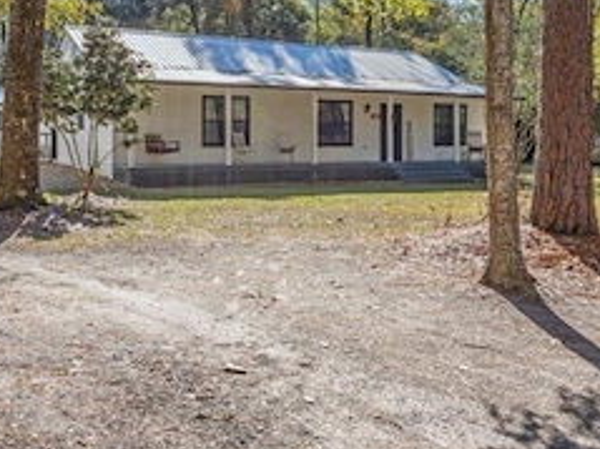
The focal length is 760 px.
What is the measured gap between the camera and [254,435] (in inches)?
145

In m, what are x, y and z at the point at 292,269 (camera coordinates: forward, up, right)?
(7.66, -0.43, -0.10)

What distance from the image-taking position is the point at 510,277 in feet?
22.6

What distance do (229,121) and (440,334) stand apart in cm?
1382

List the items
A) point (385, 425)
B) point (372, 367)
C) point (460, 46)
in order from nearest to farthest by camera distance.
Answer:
point (385, 425)
point (372, 367)
point (460, 46)

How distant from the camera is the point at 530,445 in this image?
367cm

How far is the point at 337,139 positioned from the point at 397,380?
16965 mm

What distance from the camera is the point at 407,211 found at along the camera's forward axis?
12869mm

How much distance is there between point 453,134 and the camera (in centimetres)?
2357

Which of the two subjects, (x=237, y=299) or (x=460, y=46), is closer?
(x=237, y=299)

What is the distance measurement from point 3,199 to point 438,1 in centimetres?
708

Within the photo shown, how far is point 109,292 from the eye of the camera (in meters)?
6.60

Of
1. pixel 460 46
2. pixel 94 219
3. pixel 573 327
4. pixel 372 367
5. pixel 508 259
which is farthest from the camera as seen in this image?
pixel 460 46

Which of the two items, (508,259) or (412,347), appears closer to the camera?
(412,347)

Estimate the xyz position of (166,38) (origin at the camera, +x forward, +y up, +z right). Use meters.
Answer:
(20.01, 5.07, -3.64)

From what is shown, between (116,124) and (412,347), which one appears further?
(116,124)

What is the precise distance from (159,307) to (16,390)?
2027mm

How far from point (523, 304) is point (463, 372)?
6.44 ft

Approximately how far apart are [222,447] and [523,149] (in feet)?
60.7

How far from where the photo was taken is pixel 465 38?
41356 millimetres

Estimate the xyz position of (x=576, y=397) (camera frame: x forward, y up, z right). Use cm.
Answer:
(434, -91, 147)

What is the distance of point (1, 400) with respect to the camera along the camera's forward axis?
13.0ft

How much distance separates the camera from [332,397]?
4.14m
